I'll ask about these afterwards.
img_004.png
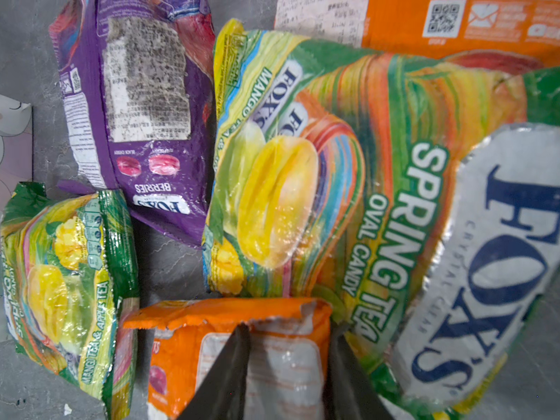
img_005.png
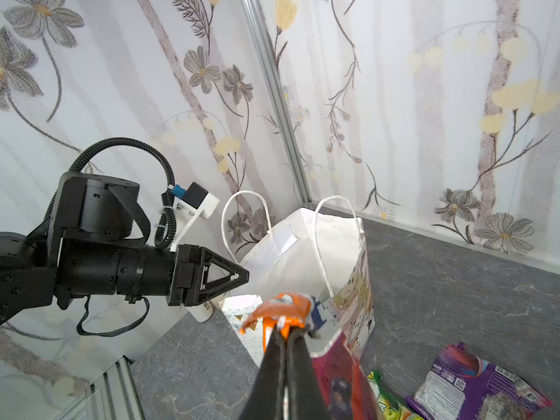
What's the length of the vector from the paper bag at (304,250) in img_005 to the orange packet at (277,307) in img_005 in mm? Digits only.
366
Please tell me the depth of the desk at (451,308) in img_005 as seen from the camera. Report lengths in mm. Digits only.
472
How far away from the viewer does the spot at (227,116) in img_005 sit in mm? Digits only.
690
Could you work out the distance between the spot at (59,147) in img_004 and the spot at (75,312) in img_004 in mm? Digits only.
154
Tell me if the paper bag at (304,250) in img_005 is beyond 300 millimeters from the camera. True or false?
True
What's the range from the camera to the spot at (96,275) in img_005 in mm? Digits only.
266
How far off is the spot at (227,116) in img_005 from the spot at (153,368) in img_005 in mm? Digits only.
640
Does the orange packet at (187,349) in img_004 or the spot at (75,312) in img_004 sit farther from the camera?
spot at (75,312) in img_004
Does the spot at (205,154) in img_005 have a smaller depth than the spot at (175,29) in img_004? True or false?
False
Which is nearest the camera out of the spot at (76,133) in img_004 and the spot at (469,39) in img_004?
spot at (469,39) in img_004
